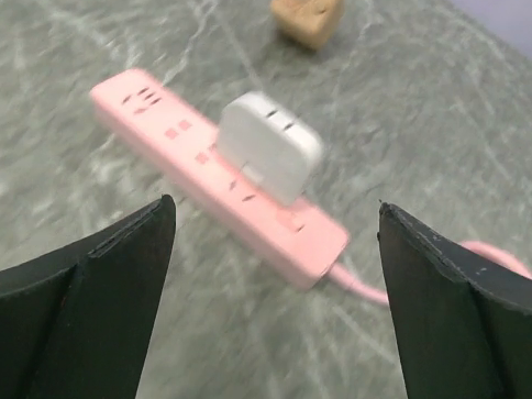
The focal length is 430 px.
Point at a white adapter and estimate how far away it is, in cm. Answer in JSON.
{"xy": [276, 151], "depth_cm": 25.1}
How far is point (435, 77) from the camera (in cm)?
50.1
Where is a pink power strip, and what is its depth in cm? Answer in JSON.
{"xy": [296, 239], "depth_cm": 27.0}
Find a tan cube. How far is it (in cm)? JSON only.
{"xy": [308, 3], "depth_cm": 40.1}
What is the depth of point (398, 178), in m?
0.37
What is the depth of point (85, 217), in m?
0.27
